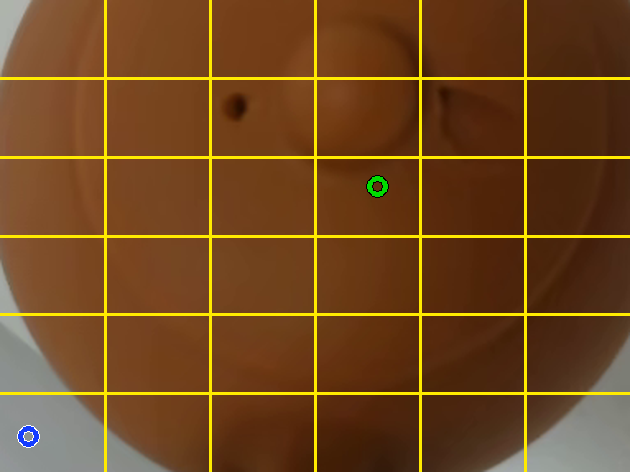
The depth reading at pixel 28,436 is 17.8 in.
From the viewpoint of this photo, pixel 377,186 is 3.9 in away.
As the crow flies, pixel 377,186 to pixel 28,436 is 15.4 in.
